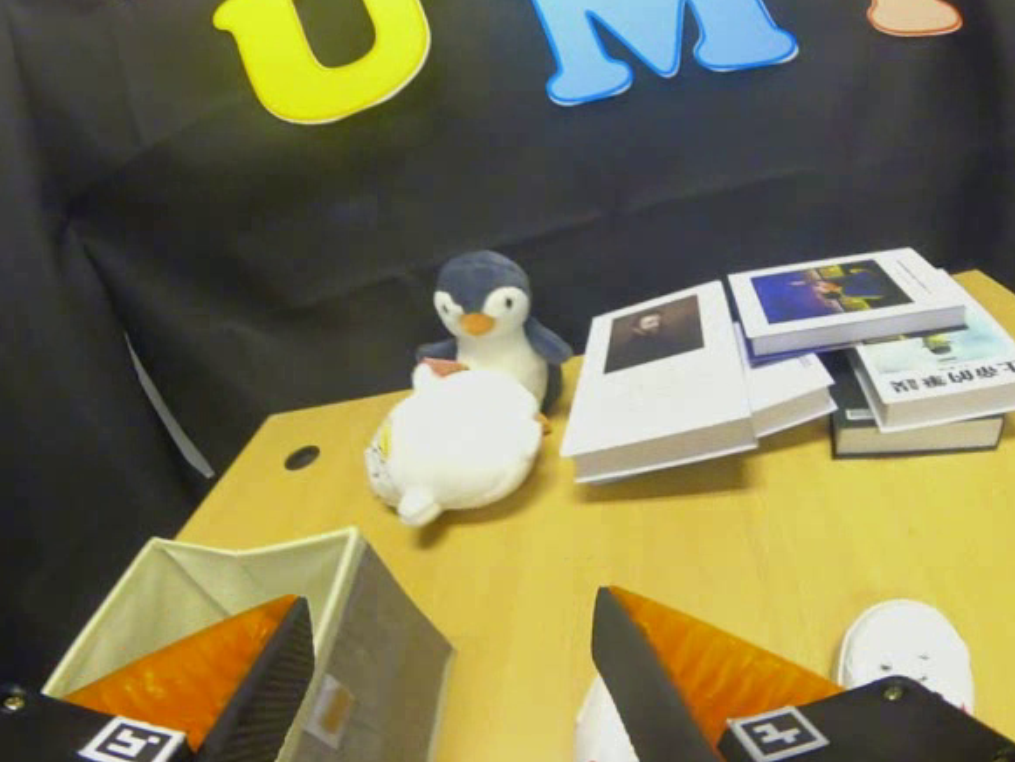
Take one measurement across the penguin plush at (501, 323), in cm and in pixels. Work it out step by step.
True size ≈ 16.6 cm
Edges: (434, 297), (572, 352)
Size in the image = √((572 − 434)² + (352 − 297)²) = 149 px
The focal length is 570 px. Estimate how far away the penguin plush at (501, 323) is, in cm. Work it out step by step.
Distance = focal length × true size / size in the image = 570 × 16.6 / 149 = 63.5 cm
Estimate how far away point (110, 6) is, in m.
0.693
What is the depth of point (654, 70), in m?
0.613
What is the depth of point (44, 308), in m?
0.910
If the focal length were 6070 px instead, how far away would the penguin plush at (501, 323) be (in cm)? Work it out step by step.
Distance = focal length × true size / size in the image = 6070 × 16.6 / 149 = 676.3 cm
